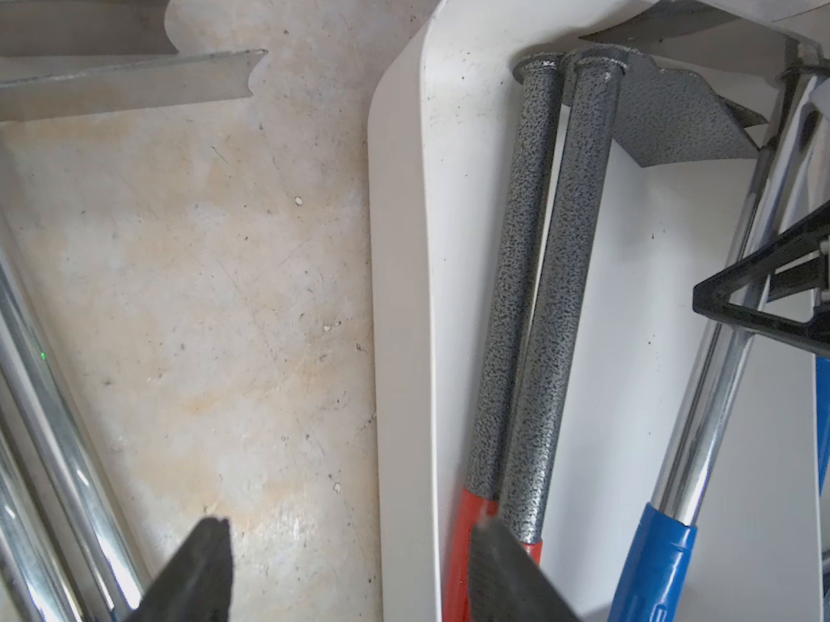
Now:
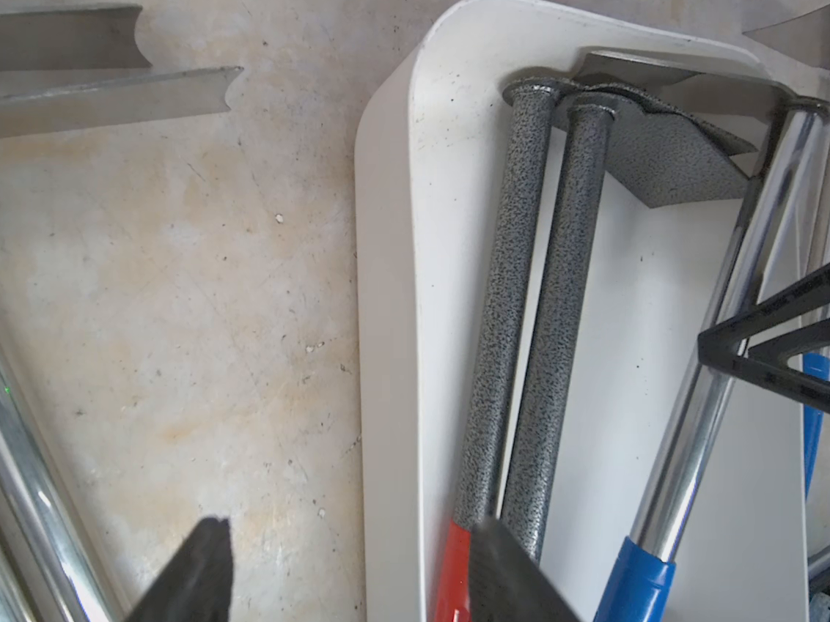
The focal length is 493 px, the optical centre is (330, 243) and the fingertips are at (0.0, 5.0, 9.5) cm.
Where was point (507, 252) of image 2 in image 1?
[518, 225]
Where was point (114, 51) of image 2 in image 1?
[142, 38]
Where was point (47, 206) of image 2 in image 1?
[79, 185]
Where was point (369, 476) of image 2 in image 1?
[383, 450]
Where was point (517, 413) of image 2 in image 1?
[522, 382]
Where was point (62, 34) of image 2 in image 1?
[95, 20]
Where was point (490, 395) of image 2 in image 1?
[500, 365]
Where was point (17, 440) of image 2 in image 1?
[52, 404]
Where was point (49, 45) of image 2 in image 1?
[82, 31]
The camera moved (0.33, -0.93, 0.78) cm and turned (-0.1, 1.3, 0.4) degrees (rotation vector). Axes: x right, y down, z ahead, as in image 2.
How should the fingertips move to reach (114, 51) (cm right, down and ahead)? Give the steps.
Same point in image 1: (142, 38)
Lens distortion: small, but non-square pixels can throw off triangulation
Depth by eye ≈ 20.5 cm
Right of the camera ≈ -9.0 cm
Down from the camera ≈ -7.5 cm
From the fingertips = (right, down, depth) − fingertips = (-9.0, -7.5, 20.5) − (0.0, 5.0, 9.5) = (-9.0, -12.5, 11.0) cm
Between the fingers? no
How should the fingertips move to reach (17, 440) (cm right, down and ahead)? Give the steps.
Same point in image 1: (52, 404)
Lens distortion: small
Without the rotation = (52, 404) rotated by (0.1, -1.3, -0.4) degrees = (38, 407)
Parallax in y = 407 − 440 = -33 px
Pixels from centre = 407 − 243 = 164 px
Depth = (focal length × move down − pixels from centre × move ahead) / parallax = (493 × (-0.93) − 164 × 0.78) / (-33) = (-458.49 − 127.92) / (-33) = -586.41 / (-33) = 17.8 cm
Right of the camera ≈ -11.3 cm
Down from the camera ≈ 6.7 cm
From the fingertips = (right, down, depth) − fingertips = (-11.3, 6.7, 17.8) − (0.0, 5.0, 9.5) = (-11.3, 1.7, 8.3) cm
Between the fingers? no
